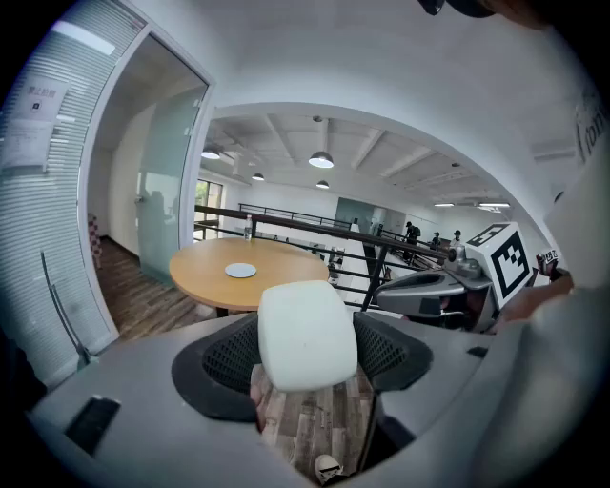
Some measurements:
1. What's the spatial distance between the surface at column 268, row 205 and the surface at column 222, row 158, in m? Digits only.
3.33
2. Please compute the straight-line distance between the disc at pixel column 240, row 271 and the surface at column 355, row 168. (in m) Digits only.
6.74
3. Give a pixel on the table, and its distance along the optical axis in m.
column 276, row 273, 0.75 m
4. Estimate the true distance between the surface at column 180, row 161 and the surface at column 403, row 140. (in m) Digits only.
5.10
